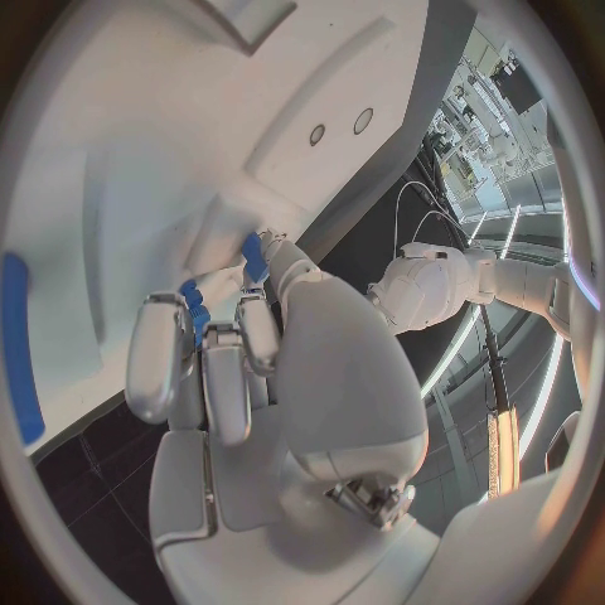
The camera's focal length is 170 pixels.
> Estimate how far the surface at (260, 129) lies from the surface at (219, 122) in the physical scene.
2.3 cm
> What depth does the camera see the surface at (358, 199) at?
32.1 cm
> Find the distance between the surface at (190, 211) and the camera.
7.5 cm
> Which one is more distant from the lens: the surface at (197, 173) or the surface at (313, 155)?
The surface at (313, 155)
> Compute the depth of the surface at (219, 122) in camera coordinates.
5.1 cm
